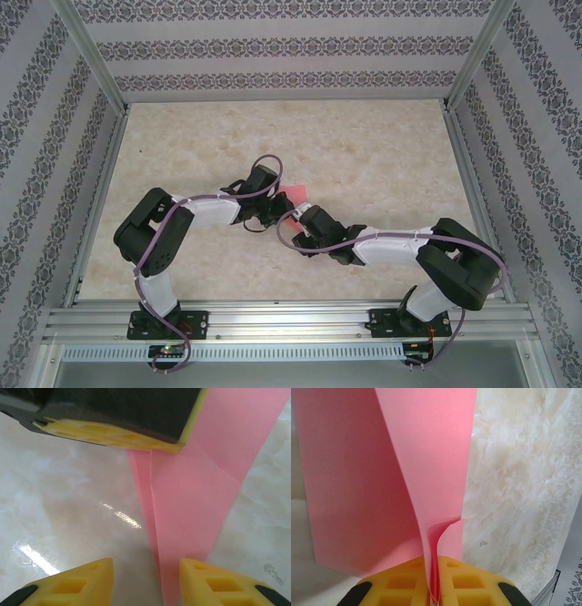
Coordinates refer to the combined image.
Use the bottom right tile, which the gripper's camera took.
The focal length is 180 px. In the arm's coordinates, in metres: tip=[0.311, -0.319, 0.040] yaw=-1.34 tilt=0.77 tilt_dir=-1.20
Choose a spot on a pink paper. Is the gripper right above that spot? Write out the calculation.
Pink paper: pixel (350, 478)
Spot straight below the gripper: (410, 545)
Gap right in the image ≈ -0.028 m
Gap up in the image ≈ 0.046 m
Image right, in the arm's axes = (cos(yaw), sin(yaw)) = (cos(-1.34), sin(-1.34)) = (0.229, -0.973)
Image up, in the arm's axes = (-sin(yaw), cos(yaw)) = (0.973, 0.229)
Move = gap right · image right + gap up · image up = -0.028 · (0.229, -0.973) + 0.046 · (0.973, 0.229) = (0.038, 0.038) m
New position = tip + move = (0.311, -0.319) + (0.038, 0.038) = (0.349, -0.281) m
Distance to move = √(0.038² + 0.038²) = 0.054 m
Lined up (within 0.02 m)? 0.054 ≥ 0.02, so no
